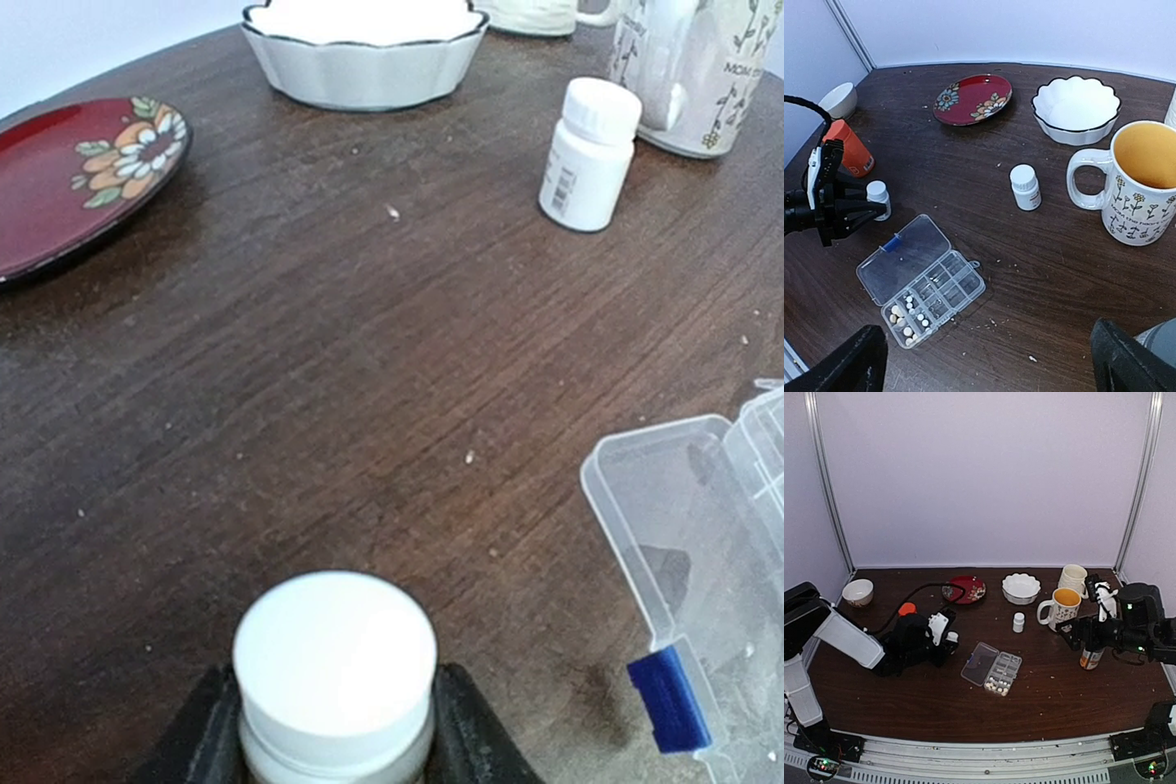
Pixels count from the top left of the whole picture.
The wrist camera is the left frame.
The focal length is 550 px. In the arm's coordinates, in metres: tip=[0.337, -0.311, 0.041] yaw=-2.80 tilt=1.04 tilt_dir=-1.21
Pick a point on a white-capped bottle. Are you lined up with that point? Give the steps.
White-capped bottle: at (336, 670)
Where the gripper would land if lowered straight down: (336, 694)
Gap right in the picture ~ 0.001 m
Gap up in the picture ~ 0.001 m
Picture right, in the arm's axes = (cos(yaw), sin(yaw)) = (cos(-2.80), sin(-2.80)) = (-0.942, -0.335)
Picture up, in the arm's axes = (-sin(yaw), cos(yaw)) = (0.335, -0.942)
Move = gap right * picture right + gap up * picture up = 0.001 * (-0.942, -0.335) + 0.001 * (0.335, -0.942) = (-0.001, -0.001) m
Goal = tip + move = (0.337, -0.311) + (-0.001, -0.001) = (0.336, -0.312) m
Distance to move = sqrt((-0.001)**2 + (-0.001)**2) = 0.001 m
Lined up (within 0.02 m)? 0.001 < 0.02, so yes
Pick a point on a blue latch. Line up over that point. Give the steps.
Blue latch: at (670, 699)
Where the gripper would land if lowered straight down: (336, 694)
Gap right in the picture ~ 0.073 m
Gap up in the picture ~ -0.008 m
Picture right, in the arm's axes = (cos(yaw), sin(yaw)) = (cos(-2.80), sin(-2.80)) = (-0.942, -0.335)
Picture up, in the arm's axes = (-sin(yaw), cos(yaw)) = (0.335, -0.942)
Move = gap right * picture right + gap up * picture up = 0.073 * (-0.942, -0.335) + (-0.008) * (0.335, -0.942) = (-0.071, -0.017) m
Goal = tip + move = (0.337, -0.311) + (-0.071, -0.017) = (0.266, -0.328) m
Distance to move = sqrt((-0.071)**2 + (-0.017)**2) = 0.073 m
Lined up before moving (within 0.02 m)? 0.073 >= 0.02, so no
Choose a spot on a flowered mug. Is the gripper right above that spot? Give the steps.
Flowered mug: at (699, 75)
Where the gripper would land if lowered straight down: (336, 694)
Gap right in the picture ~ 0.186 m
Gap up in the picture ~ 0.243 m
Picture right, in the arm's axes = (cos(yaw), sin(yaw)) = (cos(-2.80), sin(-2.80)) = (-0.942, -0.335)
Picture up, in the arm's axes = (-sin(yaw), cos(yaw)) = (0.335, -0.942)
Move = gap right * picture right + gap up * picture up = 0.186 * (-0.942, -0.335) + 0.243 * (0.335, -0.942) = (-0.094, -0.291) m
Goal = tip + move = (0.337, -0.311) + (-0.094, -0.291) = (0.243, -0.602) m
Distance to move = sqrt((-0.094)**2 + (-0.291)**2) = 0.306 m
Lined up (within 0.02 m)? 0.306 >= 0.02, so no
